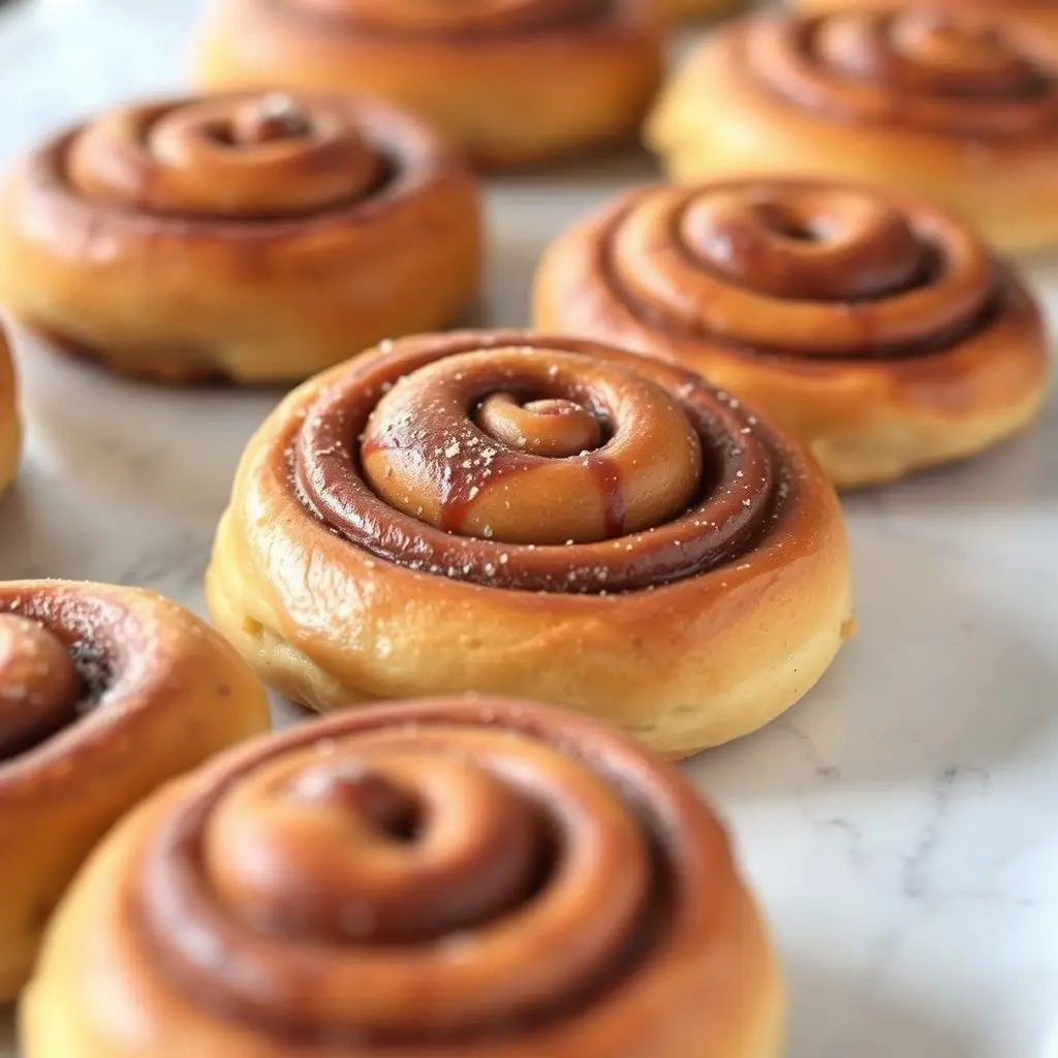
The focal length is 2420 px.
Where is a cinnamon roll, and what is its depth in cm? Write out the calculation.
Pixel: (534, 537)
Edge pixels: (227, 511), (846, 574)
Span in the image = √((846 - 227)² + (574 - 511)²) = 622 px
Actual span ≈ 9.7 cm
Depth = focal length · actual span / span in the image = 2420 · 9.7 / 622 = 37.7 cm
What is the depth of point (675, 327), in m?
0.451
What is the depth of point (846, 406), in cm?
44.1
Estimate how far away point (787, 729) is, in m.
0.392
